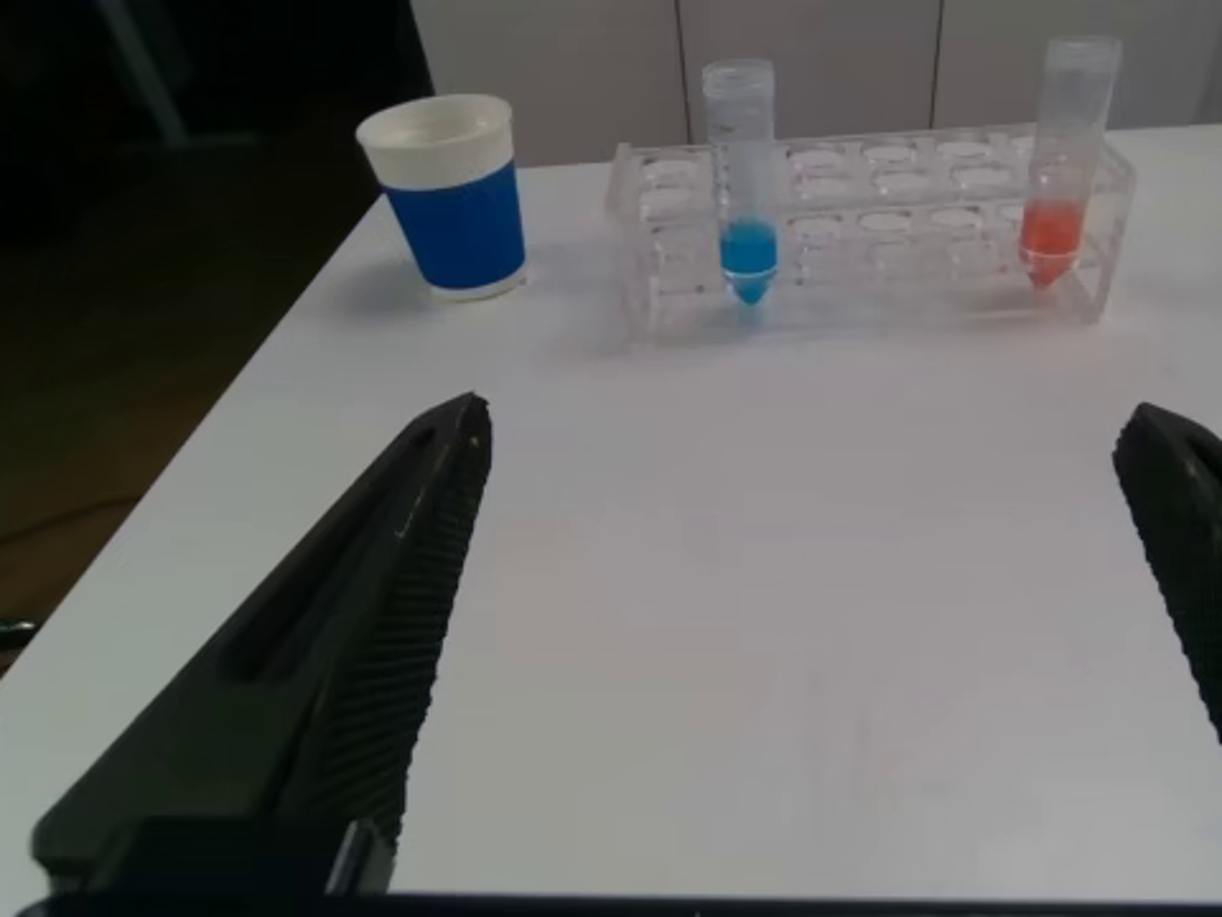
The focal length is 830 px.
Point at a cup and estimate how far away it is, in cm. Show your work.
Pixel: (462, 243)
Opposite edges: (431, 97), (451, 299)
Apparent size = sqrt((451 - 431)^2 + (299 - 97)^2) = 203 px
Physical size: about 10.9 cm
Distance from the camera = focal length * physical size / apparent size = 830 * 10.9 / 203 = 44.6 cm
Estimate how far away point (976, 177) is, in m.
0.389
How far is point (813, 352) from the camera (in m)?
0.403
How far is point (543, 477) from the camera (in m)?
0.347
